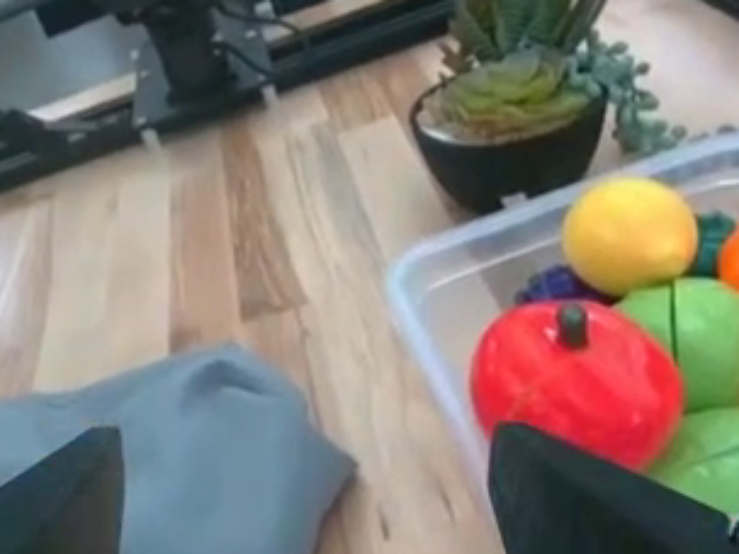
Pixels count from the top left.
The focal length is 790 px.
[INFO] front-most of pixel (691, 273), pixel (642, 348): pixel (642, 348)
[INFO] estimated depth of pixel (516, 346) (centimeters): 24.3
[INFO] pixel (587, 528) range from camera (centimeters): 8.5
[INFO] pixel (715, 149) range from camera (centimeters): 34.9
[INFO] sensor-to-pixel (706, 297) distance (centimeters): 27.6
[INFO] pixel (358, 42) z-depth (centimeters): 67.1
[INFO] true distance pixel (642, 348) to pixel (516, 346) (centimeters): 3.5
